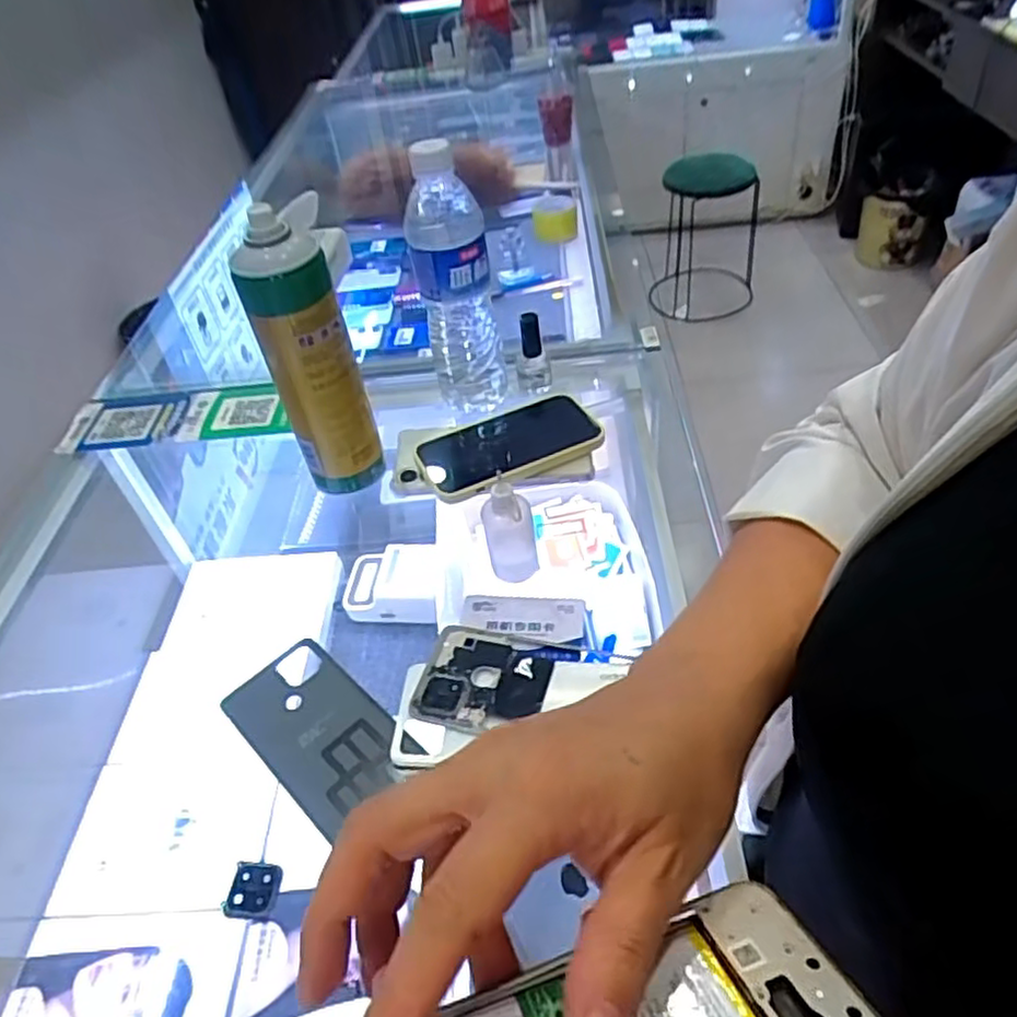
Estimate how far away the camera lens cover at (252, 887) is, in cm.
40.2
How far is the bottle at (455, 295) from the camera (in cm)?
63.9
